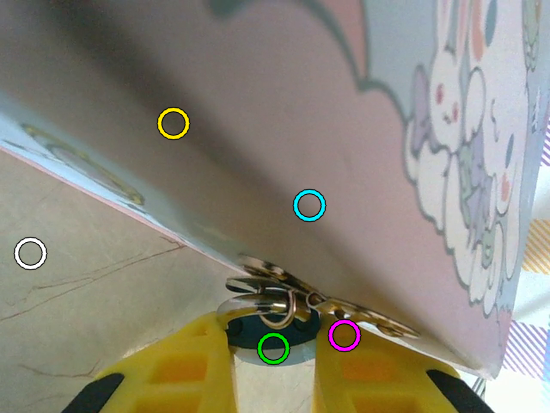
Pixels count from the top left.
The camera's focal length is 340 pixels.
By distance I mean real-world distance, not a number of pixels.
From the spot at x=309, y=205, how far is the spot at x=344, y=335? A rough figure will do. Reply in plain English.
From the spot at x=309, y=205 to the spot at x=344, y=335 it is 5 centimetres.
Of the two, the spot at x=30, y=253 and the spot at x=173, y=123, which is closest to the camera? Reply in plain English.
Of the spot at x=30, y=253 and the spot at x=173, y=123, the lower depth value goes to the spot at x=173, y=123.
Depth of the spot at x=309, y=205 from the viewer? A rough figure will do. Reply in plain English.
The distance from the camera to the spot at x=309, y=205 is 4 centimetres.
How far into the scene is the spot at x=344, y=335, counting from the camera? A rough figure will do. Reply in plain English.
From the viewpoint of this photo, the spot at x=344, y=335 is 8 centimetres away.
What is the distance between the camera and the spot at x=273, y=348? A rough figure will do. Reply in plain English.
The distance between the lens and the spot at x=273, y=348 is 8 centimetres.
